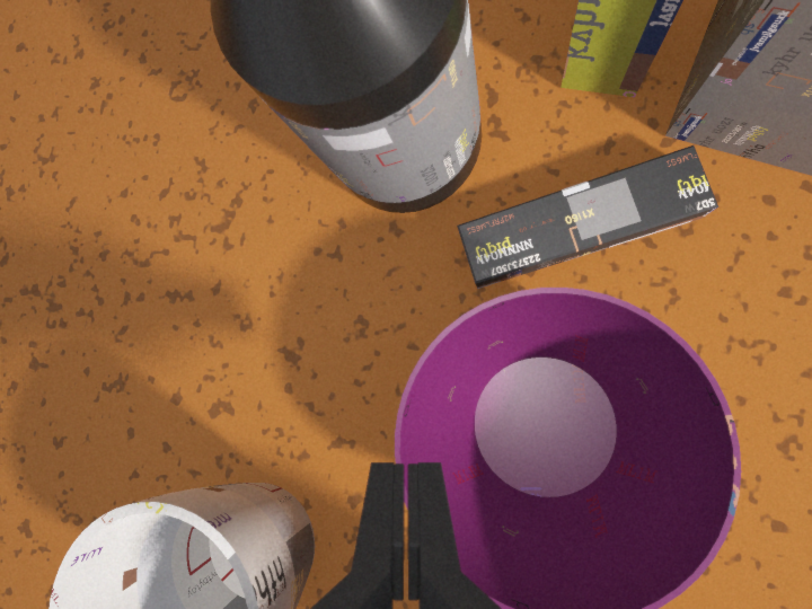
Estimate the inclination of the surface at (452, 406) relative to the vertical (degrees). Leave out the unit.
25
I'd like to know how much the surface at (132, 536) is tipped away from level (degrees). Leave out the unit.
82
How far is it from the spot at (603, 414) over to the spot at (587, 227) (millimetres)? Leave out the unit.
70
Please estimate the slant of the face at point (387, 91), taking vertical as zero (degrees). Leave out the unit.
0
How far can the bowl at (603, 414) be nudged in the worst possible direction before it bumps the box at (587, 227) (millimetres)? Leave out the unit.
22
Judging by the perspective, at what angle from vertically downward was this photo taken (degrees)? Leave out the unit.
13
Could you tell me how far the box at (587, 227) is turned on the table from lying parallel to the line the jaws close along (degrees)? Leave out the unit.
16
